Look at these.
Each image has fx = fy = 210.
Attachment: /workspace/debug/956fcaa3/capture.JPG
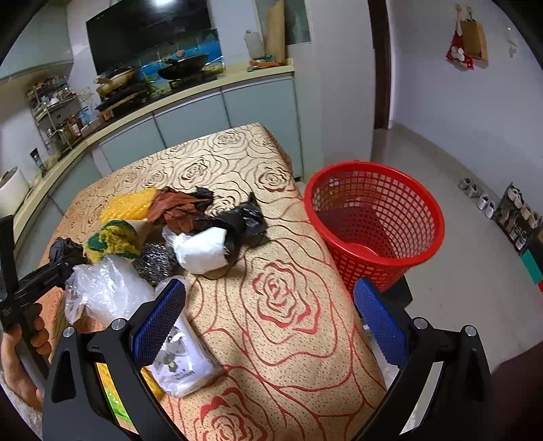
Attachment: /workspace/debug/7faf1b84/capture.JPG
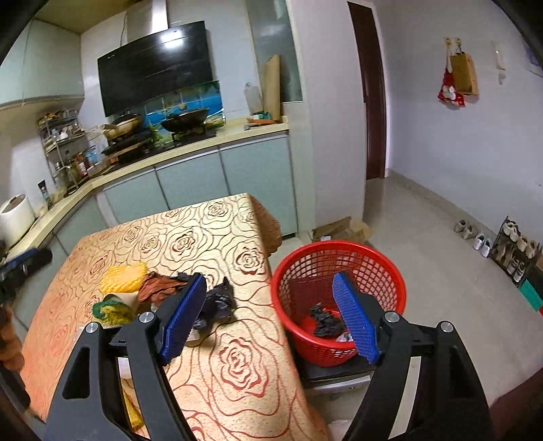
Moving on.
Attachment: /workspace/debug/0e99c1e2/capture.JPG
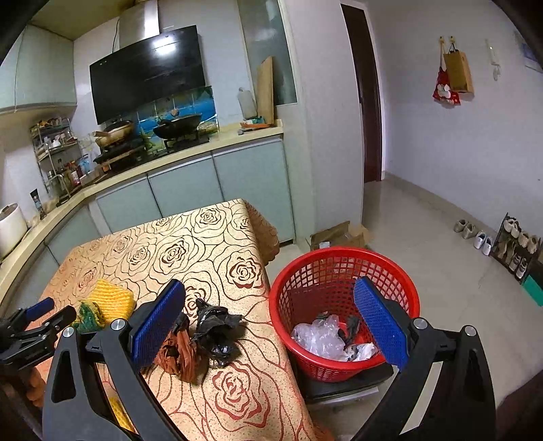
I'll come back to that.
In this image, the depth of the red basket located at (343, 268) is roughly 33.9 cm.
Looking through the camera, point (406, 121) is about 154.2 cm away.
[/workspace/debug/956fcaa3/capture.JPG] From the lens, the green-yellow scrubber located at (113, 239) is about 14.7 cm away.
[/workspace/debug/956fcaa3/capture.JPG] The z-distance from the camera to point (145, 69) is 97.4 cm.
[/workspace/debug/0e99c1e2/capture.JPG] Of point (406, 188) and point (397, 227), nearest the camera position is point (397, 227).
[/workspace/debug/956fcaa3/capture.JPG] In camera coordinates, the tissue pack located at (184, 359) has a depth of 12.4 cm.
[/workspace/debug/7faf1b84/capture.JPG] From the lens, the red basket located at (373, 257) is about 33.0 cm away.
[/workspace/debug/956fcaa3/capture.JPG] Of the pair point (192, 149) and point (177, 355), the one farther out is point (192, 149).
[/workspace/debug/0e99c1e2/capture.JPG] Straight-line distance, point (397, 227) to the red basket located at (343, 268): 134.1 cm.
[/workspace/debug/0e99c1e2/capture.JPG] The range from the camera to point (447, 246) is 107.2 cm.
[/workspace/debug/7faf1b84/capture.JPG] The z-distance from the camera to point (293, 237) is 146.8 cm.
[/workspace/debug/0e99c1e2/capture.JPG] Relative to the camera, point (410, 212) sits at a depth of 149.5 cm.
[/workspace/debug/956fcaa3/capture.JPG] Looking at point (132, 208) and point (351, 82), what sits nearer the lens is point (132, 208).
